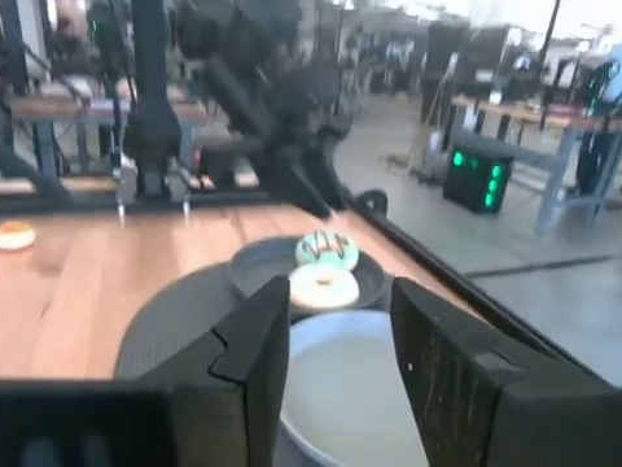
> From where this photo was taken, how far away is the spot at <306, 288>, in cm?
46.3 cm
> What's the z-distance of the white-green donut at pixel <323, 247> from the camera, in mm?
556 mm
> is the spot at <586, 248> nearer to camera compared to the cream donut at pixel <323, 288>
no
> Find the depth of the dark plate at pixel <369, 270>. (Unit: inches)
21.7 in
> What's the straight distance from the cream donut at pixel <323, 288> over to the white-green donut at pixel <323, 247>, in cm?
10.1 cm
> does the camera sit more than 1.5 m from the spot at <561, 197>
yes
